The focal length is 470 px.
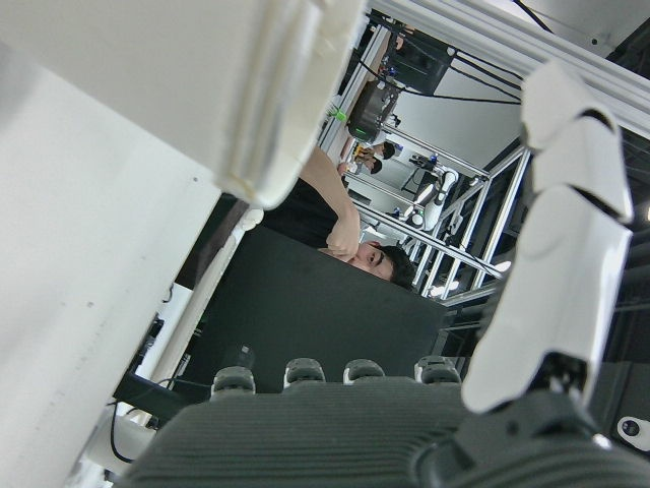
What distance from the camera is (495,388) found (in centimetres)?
8.1

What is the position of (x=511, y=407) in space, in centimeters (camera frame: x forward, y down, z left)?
(7.9, 2.7, -3.1)

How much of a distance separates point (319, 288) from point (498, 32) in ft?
1.363

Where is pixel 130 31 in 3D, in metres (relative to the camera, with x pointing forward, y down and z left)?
(0.125, -0.058, 0.052)

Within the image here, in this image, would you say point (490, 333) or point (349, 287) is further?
point (349, 287)

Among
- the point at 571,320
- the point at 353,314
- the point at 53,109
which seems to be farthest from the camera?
the point at 353,314

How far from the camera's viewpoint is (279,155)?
14.7 cm

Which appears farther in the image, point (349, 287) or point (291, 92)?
point (349, 287)

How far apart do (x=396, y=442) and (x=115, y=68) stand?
0.411ft

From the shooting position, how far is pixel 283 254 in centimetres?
70.9

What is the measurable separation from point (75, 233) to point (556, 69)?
0.268 meters

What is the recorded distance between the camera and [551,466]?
71 millimetres

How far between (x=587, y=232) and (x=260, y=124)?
0.273 ft

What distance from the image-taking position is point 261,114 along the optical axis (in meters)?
0.124

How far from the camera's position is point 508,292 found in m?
0.086

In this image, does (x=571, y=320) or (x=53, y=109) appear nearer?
(x=571, y=320)

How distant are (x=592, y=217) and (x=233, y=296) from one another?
2.157ft

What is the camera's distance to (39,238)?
247mm

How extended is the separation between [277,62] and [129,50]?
0.046m

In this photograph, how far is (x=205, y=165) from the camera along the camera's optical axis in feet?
0.470

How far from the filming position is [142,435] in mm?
695

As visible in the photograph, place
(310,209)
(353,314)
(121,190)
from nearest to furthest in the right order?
(121,190) → (353,314) → (310,209)

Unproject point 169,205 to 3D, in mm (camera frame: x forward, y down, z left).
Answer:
(406, -36, 136)
